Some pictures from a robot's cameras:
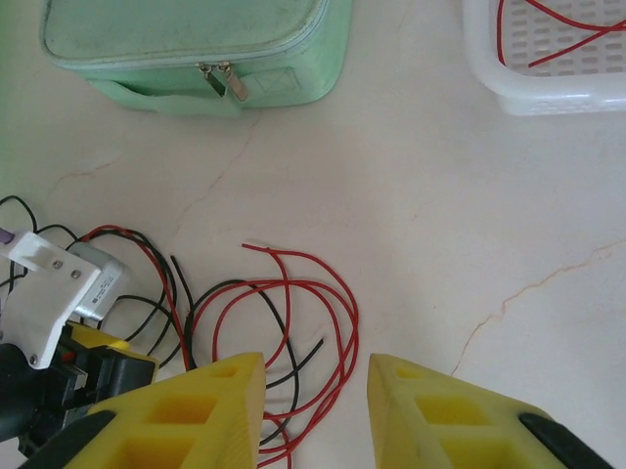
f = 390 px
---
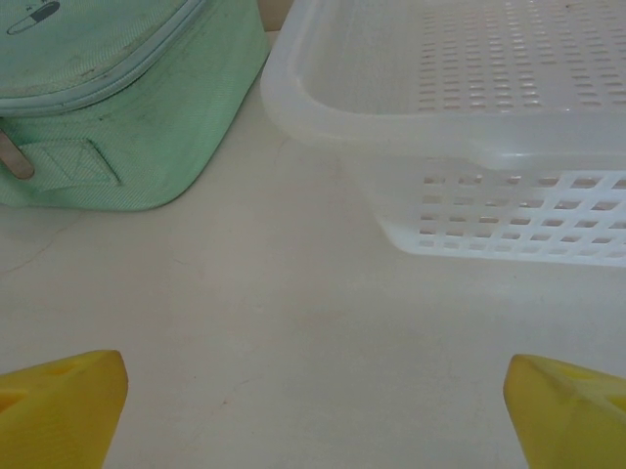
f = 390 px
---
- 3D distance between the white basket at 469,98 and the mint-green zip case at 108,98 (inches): 8.4
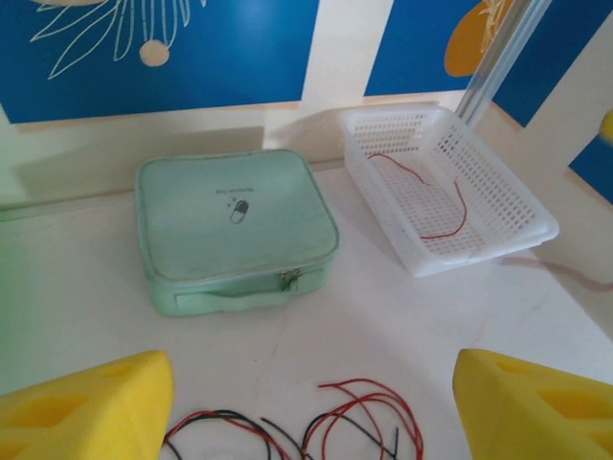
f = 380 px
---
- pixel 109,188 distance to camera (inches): 24.4
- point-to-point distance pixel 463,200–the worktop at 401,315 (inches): 11.6
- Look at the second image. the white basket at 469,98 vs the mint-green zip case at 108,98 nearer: mint-green zip case
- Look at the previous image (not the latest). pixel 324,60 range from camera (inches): 5.4
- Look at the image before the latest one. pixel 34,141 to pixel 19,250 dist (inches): 3.3
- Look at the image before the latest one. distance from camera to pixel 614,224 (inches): 4.9
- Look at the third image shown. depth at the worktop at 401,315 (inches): 21.7
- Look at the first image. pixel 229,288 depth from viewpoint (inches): 13.2
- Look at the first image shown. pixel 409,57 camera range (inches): 13.0
